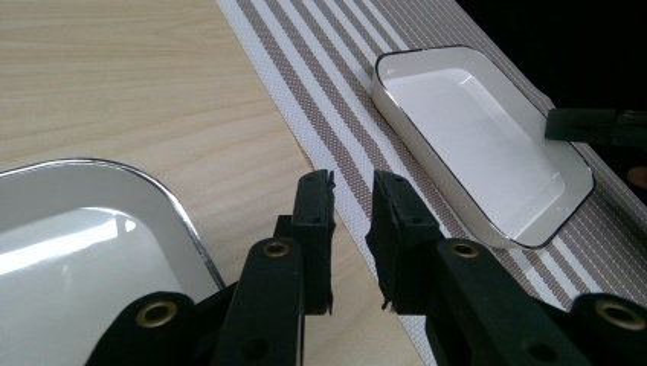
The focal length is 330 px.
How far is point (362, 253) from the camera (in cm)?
15.7
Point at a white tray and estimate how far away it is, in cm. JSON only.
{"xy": [513, 179], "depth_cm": 23.8}
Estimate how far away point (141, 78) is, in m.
0.16
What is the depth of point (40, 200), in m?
0.10
